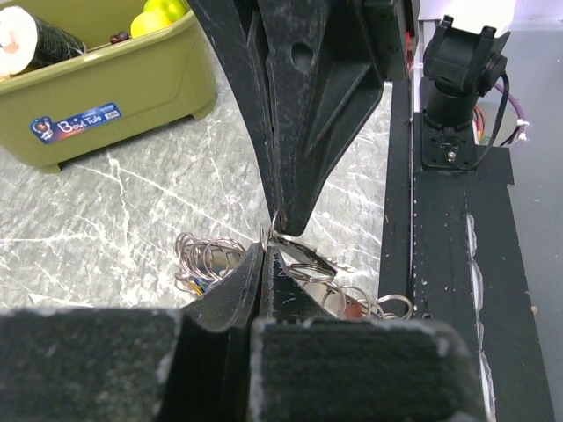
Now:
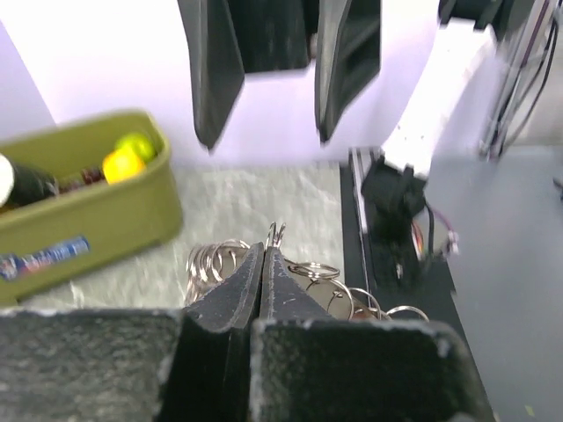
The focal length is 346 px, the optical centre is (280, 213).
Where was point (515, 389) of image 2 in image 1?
out of view
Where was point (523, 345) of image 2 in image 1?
out of view
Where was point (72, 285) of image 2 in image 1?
[108, 155]
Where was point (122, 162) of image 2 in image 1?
[149, 18]
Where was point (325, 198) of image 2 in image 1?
hidden
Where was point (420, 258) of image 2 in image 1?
[479, 144]
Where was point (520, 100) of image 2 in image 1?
out of view
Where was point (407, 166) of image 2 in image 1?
[487, 25]
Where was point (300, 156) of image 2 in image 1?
hidden
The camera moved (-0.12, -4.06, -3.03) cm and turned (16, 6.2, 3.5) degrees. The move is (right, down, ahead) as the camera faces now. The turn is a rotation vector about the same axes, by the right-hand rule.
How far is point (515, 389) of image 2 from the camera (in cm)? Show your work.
Match in image 1: out of view, so can't triangulate
Estimated depth: about 38.8 cm
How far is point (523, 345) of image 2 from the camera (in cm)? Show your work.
Match in image 1: out of view, so can't triangulate
Estimated depth: about 42.5 cm
